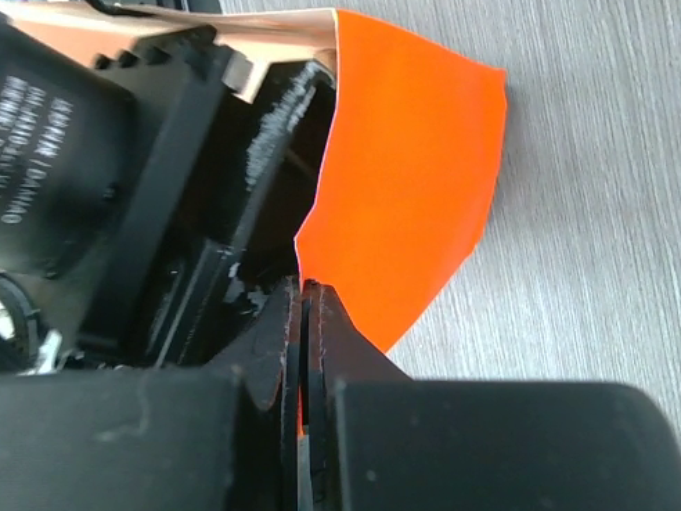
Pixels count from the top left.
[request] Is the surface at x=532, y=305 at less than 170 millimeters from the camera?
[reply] Nope
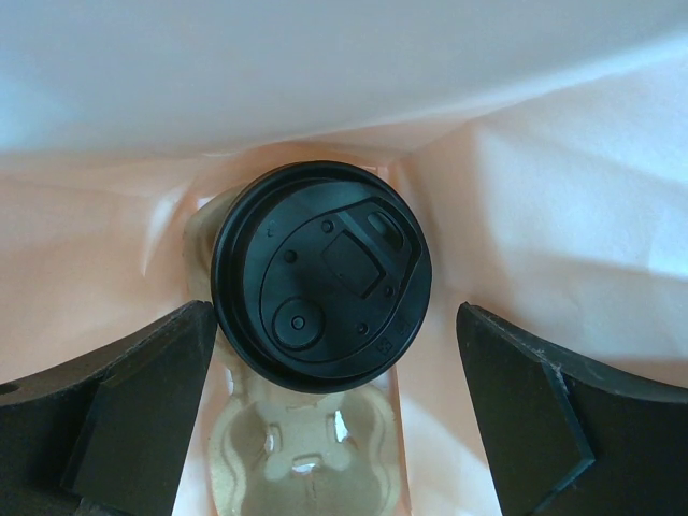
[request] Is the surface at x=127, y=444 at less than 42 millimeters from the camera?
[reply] Nope
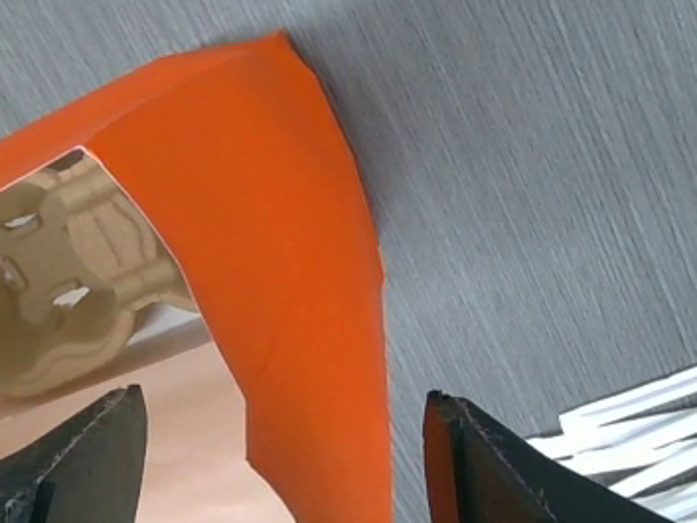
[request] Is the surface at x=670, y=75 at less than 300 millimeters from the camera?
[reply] Nope
